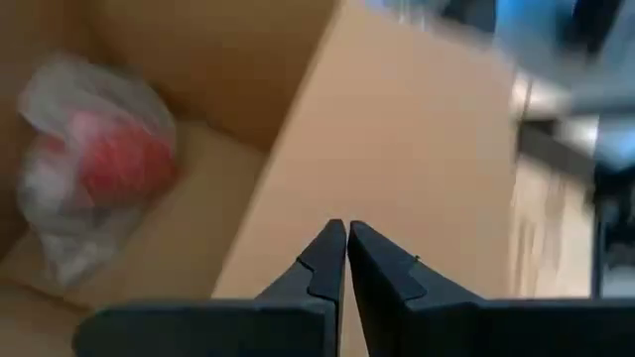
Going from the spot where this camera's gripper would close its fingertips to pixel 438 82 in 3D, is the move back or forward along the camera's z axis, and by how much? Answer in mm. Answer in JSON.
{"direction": "forward", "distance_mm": 92}

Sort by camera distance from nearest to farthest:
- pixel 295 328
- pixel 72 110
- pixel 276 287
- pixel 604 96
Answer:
1. pixel 295 328
2. pixel 276 287
3. pixel 72 110
4. pixel 604 96

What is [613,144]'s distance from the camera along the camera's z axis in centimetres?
53.3

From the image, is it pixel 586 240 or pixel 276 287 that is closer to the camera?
pixel 276 287

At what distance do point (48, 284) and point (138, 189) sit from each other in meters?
0.135

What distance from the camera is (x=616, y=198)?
1.758ft

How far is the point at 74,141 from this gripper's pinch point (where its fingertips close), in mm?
298

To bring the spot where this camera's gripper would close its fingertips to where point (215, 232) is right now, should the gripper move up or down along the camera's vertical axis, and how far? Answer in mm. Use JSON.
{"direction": "down", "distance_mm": 40}

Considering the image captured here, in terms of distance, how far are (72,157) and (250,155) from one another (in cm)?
18.2

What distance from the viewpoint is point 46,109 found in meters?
0.285

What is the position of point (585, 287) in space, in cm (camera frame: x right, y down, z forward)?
(39.0, 15.5, 46.6)

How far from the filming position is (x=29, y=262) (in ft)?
1.112

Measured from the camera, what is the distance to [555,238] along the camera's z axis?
19.27 inches

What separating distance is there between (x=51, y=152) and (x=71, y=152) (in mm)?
21

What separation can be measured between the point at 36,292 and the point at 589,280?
713 millimetres

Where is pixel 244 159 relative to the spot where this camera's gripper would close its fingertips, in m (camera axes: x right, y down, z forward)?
(-0.105, -0.047, 0.296)

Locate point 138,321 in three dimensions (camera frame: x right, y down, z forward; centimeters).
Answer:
(-2.0, 1.5, 3.4)

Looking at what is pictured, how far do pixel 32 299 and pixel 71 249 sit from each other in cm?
6.6

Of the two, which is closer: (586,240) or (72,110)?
(72,110)

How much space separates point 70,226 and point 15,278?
3.62 inches

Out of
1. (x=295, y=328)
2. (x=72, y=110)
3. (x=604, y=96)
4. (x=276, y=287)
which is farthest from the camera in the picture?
(x=604, y=96)

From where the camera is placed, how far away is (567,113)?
0.565m

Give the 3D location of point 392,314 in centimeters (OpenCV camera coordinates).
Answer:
(1.4, 2.7, 6.4)

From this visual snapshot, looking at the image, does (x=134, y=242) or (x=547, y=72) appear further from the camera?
(x=547, y=72)

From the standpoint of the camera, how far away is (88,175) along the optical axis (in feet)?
0.972

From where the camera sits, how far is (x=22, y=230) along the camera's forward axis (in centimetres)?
34.0

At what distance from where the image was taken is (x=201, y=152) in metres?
0.399
